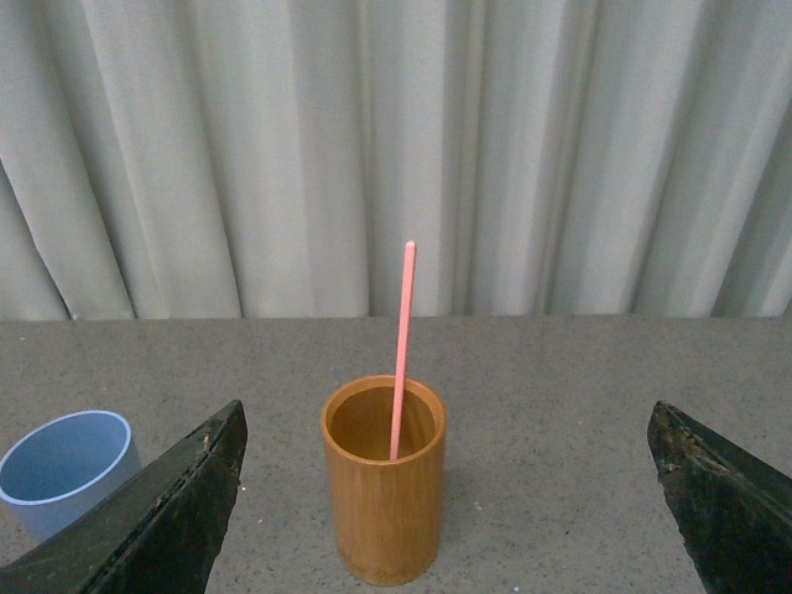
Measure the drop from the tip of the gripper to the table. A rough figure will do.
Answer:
28 centimetres
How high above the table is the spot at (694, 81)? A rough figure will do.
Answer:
29 centimetres
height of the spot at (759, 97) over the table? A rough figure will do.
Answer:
27 centimetres
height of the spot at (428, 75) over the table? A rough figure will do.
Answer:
29 centimetres
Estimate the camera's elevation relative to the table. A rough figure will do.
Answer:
35 centimetres
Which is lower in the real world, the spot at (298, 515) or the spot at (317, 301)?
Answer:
The spot at (298, 515)
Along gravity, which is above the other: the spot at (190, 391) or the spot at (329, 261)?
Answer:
The spot at (329, 261)
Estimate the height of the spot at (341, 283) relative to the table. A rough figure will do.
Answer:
5 centimetres
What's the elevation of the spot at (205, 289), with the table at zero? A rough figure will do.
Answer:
5 centimetres
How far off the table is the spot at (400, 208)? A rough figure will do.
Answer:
14 centimetres
